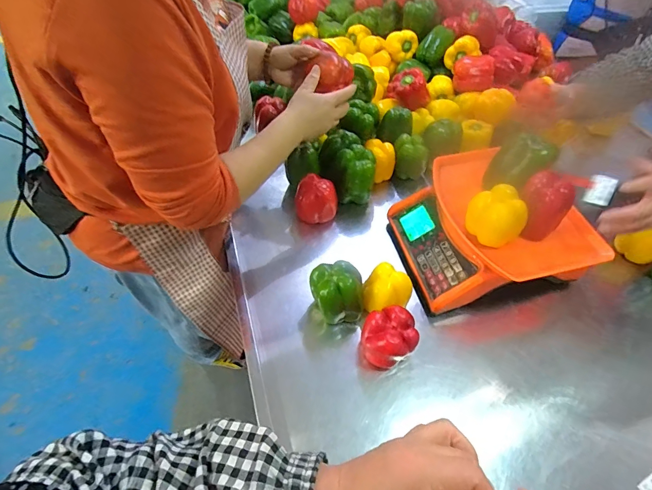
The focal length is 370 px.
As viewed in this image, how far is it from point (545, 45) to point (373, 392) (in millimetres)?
1229

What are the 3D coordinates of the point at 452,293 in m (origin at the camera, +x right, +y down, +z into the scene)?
(0.213, 0.081, 0.630)

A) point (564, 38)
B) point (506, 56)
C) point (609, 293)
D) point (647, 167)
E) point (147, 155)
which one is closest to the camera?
point (147, 155)

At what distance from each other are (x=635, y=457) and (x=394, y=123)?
72.5 centimetres

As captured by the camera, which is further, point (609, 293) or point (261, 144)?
point (609, 293)

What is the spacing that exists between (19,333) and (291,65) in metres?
1.71

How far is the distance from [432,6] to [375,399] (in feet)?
3.49

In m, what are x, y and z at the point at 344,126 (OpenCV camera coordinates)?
(0.040, -0.260, 0.822)

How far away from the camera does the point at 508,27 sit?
1.07m

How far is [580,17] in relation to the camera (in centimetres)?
127.7

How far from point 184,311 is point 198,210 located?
0.32m

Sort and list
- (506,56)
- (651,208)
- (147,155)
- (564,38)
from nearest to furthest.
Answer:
(147,155) → (651,208) → (506,56) → (564,38)

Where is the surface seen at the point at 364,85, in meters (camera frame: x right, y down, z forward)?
(0.088, -0.361, 0.850)

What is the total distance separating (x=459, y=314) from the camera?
2.202 feet

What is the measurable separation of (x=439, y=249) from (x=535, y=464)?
348 mm

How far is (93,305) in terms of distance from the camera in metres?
1.67

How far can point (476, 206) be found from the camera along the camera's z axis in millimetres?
592

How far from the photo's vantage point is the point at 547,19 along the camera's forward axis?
1.40m

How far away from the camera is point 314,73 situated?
66.9cm

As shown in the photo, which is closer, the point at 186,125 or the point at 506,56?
the point at 186,125

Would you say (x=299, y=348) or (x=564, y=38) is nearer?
(x=299, y=348)

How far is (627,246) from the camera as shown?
0.74 m

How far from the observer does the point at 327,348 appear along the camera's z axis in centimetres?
63.7
